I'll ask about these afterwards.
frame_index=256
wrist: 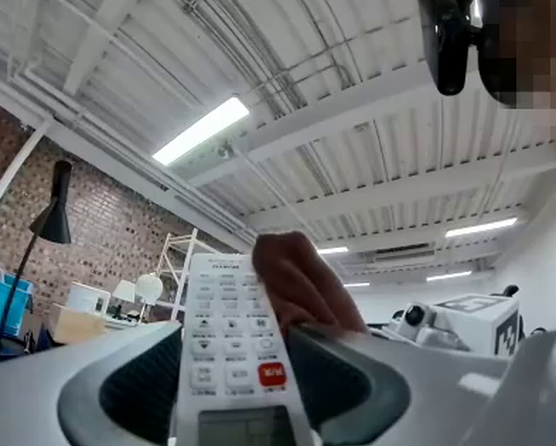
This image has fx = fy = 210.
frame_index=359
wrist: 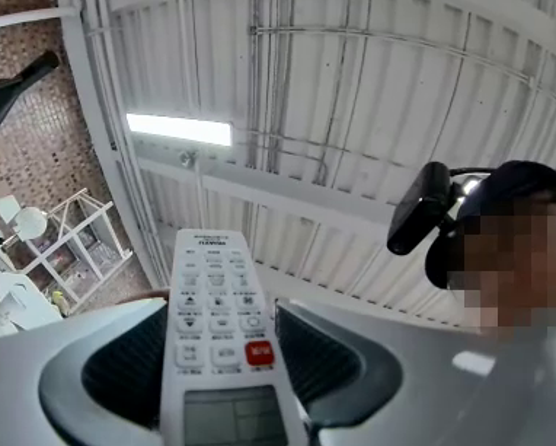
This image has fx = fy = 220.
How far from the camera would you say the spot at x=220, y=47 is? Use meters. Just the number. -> 1.58
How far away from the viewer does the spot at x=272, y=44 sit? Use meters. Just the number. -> 1.51
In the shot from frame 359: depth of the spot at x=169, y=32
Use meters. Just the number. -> 1.52
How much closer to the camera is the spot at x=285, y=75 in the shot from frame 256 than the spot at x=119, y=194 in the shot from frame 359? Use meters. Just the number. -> 0.95
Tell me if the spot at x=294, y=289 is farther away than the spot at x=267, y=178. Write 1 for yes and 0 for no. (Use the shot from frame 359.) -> 1
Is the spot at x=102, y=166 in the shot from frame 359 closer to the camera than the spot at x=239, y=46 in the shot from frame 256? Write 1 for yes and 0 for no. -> 0
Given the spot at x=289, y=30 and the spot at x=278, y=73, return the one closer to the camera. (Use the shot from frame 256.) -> spot at x=289, y=30
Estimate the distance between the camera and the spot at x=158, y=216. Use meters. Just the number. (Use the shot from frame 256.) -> 2.71
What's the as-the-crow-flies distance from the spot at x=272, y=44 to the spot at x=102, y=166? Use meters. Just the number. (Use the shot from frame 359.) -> 2.57
